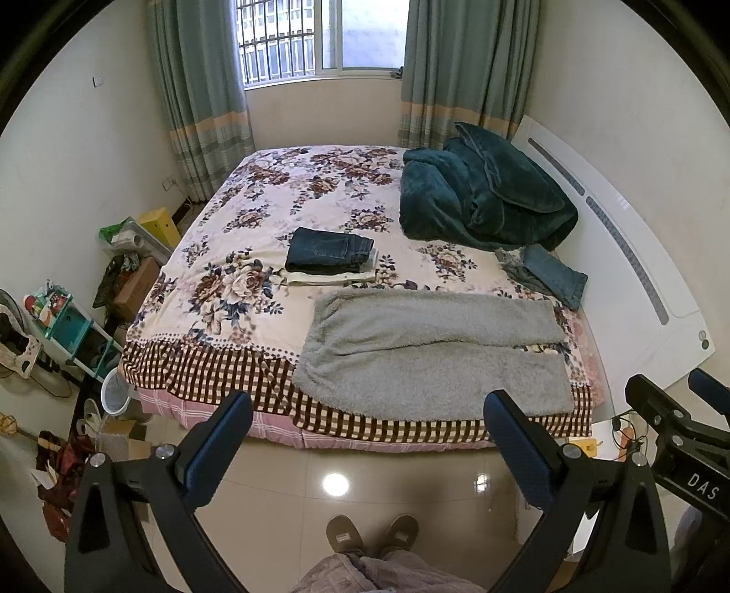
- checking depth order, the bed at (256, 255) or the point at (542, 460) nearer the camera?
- Should be the point at (542, 460).
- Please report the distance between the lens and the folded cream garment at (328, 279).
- 939 mm.
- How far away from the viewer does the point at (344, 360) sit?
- It's 766 mm away.
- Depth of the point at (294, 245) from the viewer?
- The depth is 950 mm.
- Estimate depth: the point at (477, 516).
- Close to 851 mm.
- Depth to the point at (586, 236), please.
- The depth is 932 mm.
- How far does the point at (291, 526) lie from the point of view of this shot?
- It's 824 mm away.
